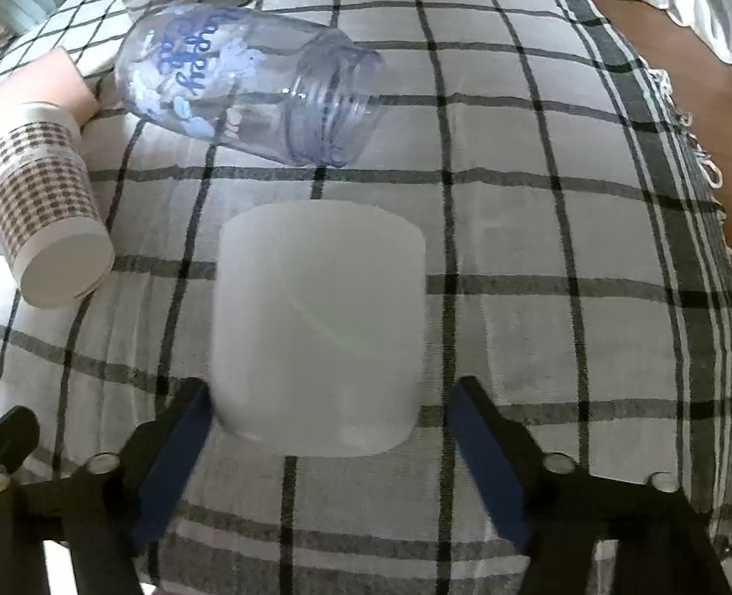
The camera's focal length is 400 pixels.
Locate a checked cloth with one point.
(551, 194)
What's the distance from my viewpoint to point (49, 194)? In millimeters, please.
128
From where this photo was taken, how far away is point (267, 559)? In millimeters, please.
128
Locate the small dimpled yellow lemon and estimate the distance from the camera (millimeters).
not in this picture
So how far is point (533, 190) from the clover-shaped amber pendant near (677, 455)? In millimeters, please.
not in frame
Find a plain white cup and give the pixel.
(316, 324)
